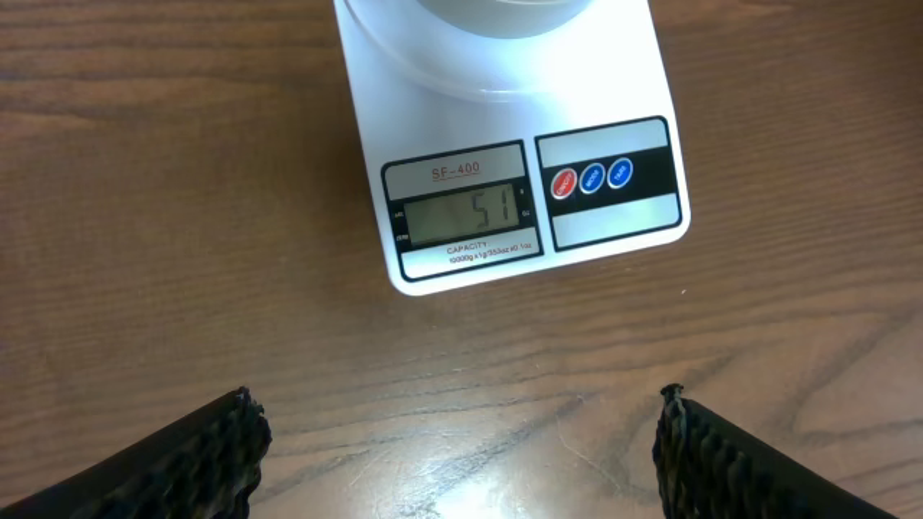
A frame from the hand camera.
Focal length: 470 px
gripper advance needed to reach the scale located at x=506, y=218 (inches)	5.3
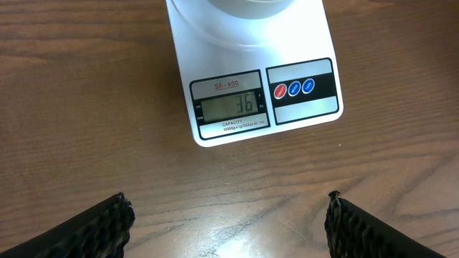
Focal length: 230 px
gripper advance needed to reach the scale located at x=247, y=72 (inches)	5.9
